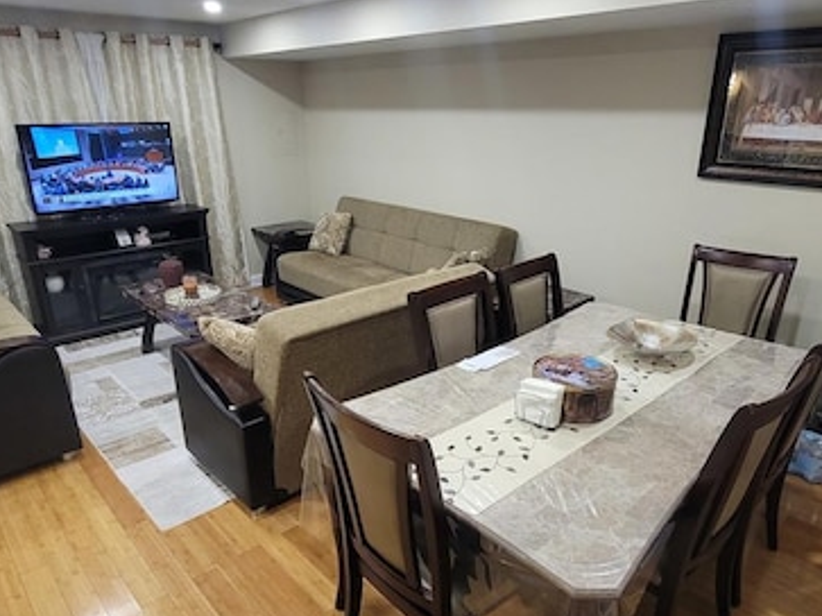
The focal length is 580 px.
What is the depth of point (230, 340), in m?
2.459
